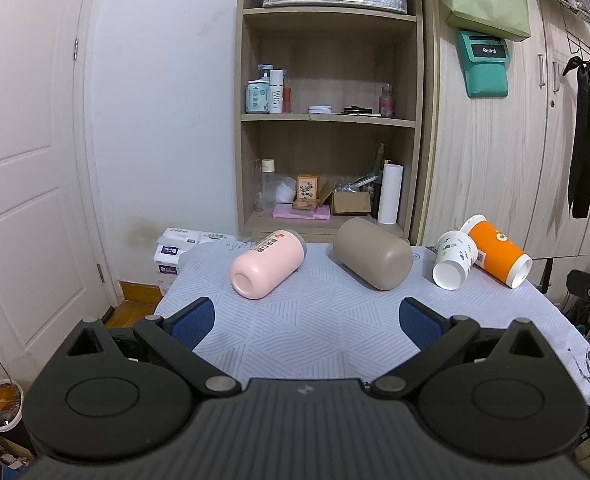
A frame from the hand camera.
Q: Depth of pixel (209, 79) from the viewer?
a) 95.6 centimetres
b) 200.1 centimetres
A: a
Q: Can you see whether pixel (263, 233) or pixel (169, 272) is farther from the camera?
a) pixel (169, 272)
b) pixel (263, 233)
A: a
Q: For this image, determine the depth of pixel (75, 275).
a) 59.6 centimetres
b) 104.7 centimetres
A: b
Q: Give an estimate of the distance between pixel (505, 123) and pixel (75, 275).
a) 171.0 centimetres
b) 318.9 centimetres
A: a
